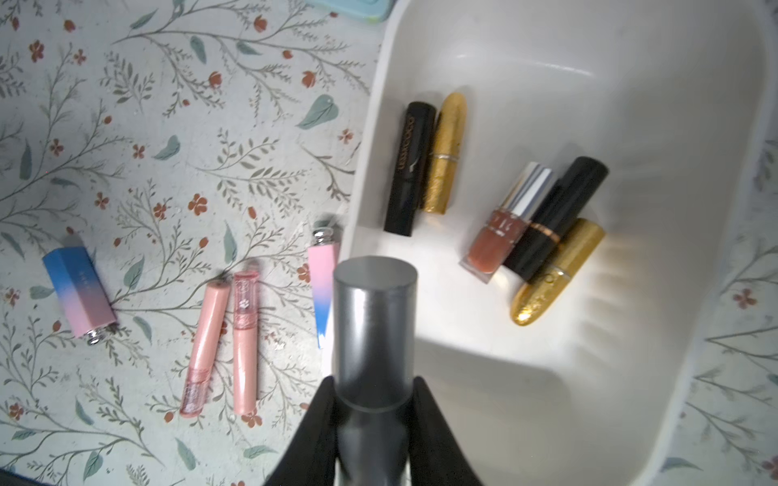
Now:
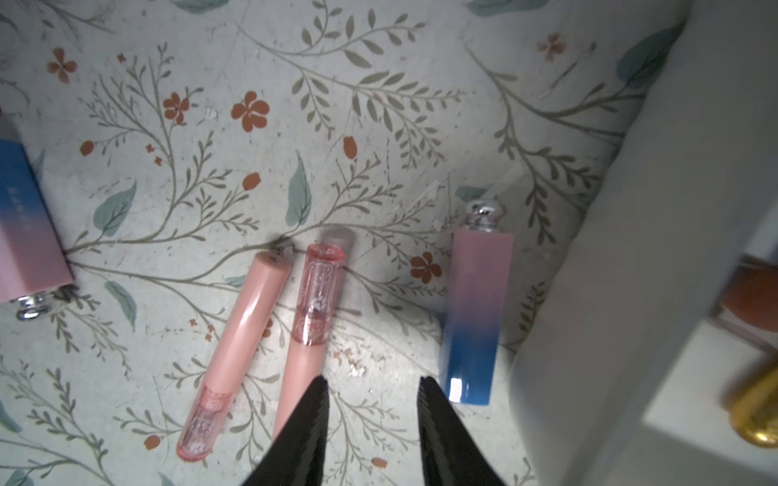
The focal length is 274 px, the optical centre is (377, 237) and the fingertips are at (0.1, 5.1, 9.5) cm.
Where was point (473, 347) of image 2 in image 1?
[320, 313]
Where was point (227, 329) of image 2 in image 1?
[198, 330]
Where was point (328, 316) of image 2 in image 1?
[253, 312]
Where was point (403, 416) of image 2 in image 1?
[312, 371]
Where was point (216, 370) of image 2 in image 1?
[195, 356]
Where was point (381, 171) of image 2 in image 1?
[271, 222]
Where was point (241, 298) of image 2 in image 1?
[203, 311]
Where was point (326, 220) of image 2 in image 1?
[246, 256]
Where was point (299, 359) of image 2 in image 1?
[239, 341]
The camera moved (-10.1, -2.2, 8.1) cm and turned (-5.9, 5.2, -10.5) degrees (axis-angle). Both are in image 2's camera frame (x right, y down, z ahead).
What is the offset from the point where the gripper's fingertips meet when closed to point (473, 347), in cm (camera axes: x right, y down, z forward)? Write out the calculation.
Same point in image 1: (320, 313)
Lens distortion: small
Without the rotation = (320, 313) rotated by (5.9, -5.2, 10.5) degrees = (285, 271)
Parallax in x = 285 − 473 = -188 px
Pixels from centre = 285 − 377 = -92 px
Depth = (focal length × move right − pixels from centre × move ahead) ÷ parallax = (274 × (-10.1) − (-92) × 8.1) ÷ (-188) = (-2767.4 − (-745.2)) ÷ (-188) = -2022.2 ÷ (-188) = 10.8 cm
Right of the camera ≈ 3.8 cm
Down from the camera ≈ 4.0 cm
From the fingertips = (right, down, depth) − fingertips = (3.8, 4.0, 10.8) − (0.1, 5.1, 9.5) = (3.7, -1.1, 1.3) cm
Between the fingers? no
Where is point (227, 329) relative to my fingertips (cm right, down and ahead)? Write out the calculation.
Same point in image 1: (198, 330)
Lens distortion: small
Without the rotation = (198, 330) rotated by (5.9, -5.2, 10.5) degrees = (153, 267)
Parallax in x = 153 − 227 = -74 px
Pixels from centre = 153 − 377 = -224 px
Depth = (focal length × move right − pixels from centre × move ahead) ÷ parallax = (274 × (-10.1) − (-224) × 8.1) ÷ (-74) = (-2767.4 − (-1814.4)) ÷ (-74) = -953 ÷ (-74) = 12.9 cm
Right of the camera ≈ -7.0 cm
Down from the camera ≈ 4.1 cm
From the fingertips = (right, down, depth) − fingertips = (-7.0, 4.1, 12.9) − (0.1, 5.1, 9.5) = (-7.1, -1.0, 3.4) cm
Between the fingers? no
